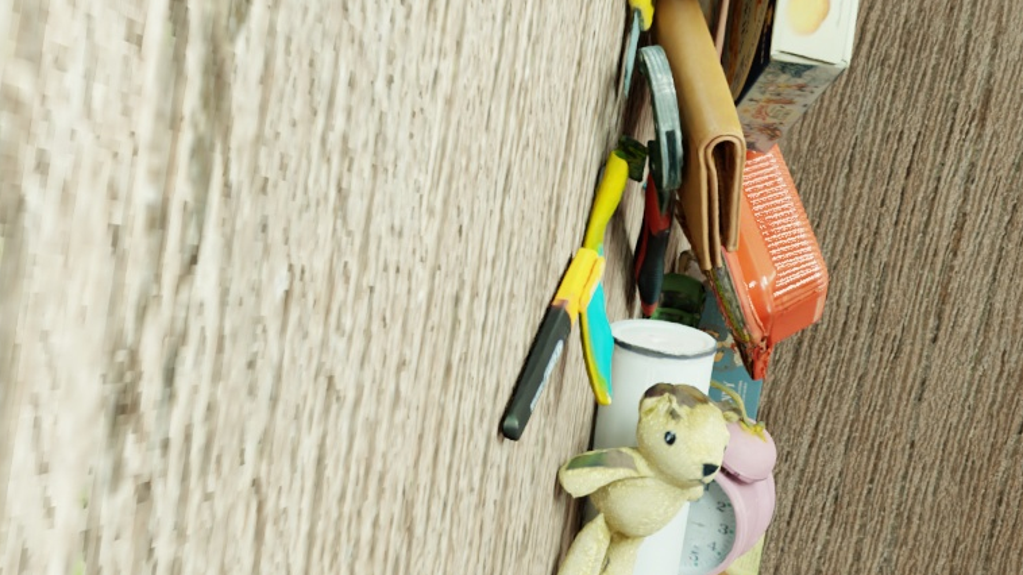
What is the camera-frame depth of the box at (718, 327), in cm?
107.6
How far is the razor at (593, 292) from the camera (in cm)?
61.1
